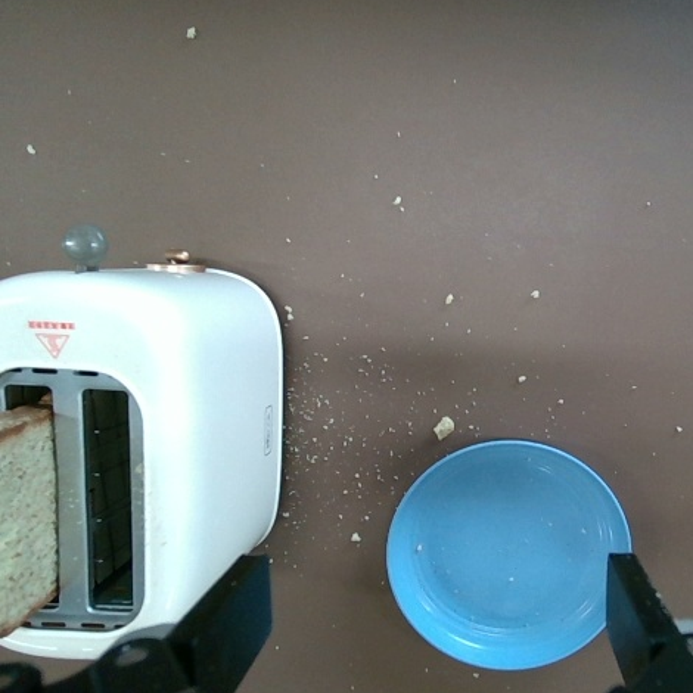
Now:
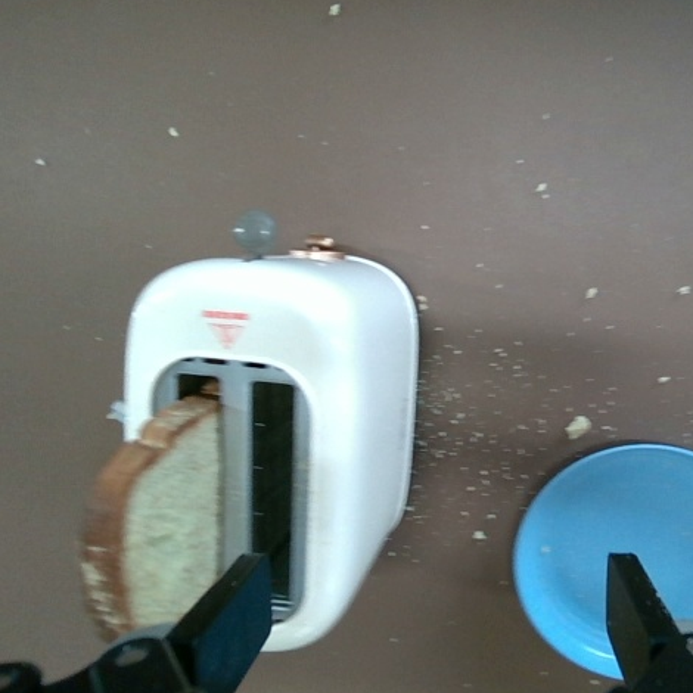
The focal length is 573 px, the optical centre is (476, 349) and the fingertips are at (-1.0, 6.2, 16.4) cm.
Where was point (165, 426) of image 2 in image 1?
out of view
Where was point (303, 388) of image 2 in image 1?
[133, 394]
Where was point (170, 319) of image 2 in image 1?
out of view
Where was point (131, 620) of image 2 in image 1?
out of view
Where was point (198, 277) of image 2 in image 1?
[24, 290]
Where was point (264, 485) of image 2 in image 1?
[113, 492]
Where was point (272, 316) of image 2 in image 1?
[99, 325]
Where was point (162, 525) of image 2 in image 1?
out of view
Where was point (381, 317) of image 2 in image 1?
[227, 326]
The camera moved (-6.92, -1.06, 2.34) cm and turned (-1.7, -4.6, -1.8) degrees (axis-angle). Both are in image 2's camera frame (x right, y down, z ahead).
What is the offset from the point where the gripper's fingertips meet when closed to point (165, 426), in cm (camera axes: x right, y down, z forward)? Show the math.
In image 1: out of view, so can't triangulate
Depth by eye ≈ 26.7 cm
Right of the camera = (x − centre x) × depth ÷ focal length = (165 − 476) × 26.7 ÷ 573 = -14.5 cm
Down from the camera = (y − centre y) × depth ÷ focal length = (426 − 349) × 26.7 ÷ 573 = 3.6 cm
Offset = (right, down, depth) − fingertips = (-14.5, 3.6, 26.7) − (-1.0, 6.2, 16.4) = (-13.5, -2.6, 10.3) cm
If I closed now, would that point be between the fingertips? no
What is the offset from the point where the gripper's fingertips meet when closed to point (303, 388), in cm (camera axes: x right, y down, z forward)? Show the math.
In image 1: (133, 394)
Lens distortion: small
Without the rotation = (133, 394) rotated by (1.7, 4.6, 1.8) degrees = (192, 366)
Disparity in x = 192 − 303 = -111 px
Pixels from centre = 192 − 476 = -284 px
Depth = (focal length × move right − pixels from centre × move ahead) ÷ disparity = (573 × (-6.92) − (-284) × 2.34) ÷ (-111) = (-3965.16 − (-664.56)) ÷ (-111) = -3300.6 ÷ (-111) = 29.7 cm
Right of the camera = (x − centre x) × depth ÷ focal length = (303 − 476) × 29.7 ÷ 573 = -9.0 cm
Down from the camera = (y − centre y) × depth ÷ focal length = (388 − 349) × 29.7 ÷ 573 = 2.0 cm
Offset = (right, down, depth) − fingertips = (-9.0, 2.0, 29.7) − (-1.0, 6.2, 16.4) = (-8.0, -4.2, 13.3) cm
If I closed now, would that point be between the fingertips? no
